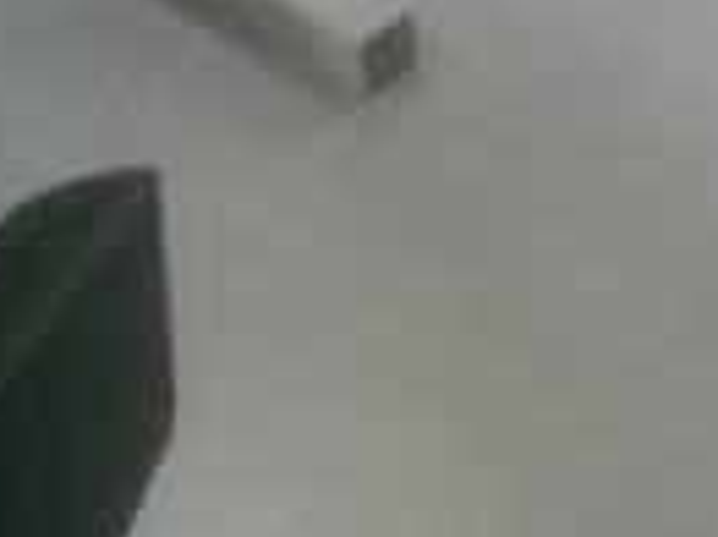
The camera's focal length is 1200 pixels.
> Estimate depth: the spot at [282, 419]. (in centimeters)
23.2 cm
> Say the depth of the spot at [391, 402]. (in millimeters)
231 mm
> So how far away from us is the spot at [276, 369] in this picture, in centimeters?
23.9 cm
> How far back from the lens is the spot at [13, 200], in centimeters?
28.0 cm
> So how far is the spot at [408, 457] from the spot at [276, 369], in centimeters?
3.4 cm
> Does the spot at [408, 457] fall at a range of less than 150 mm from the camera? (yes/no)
No
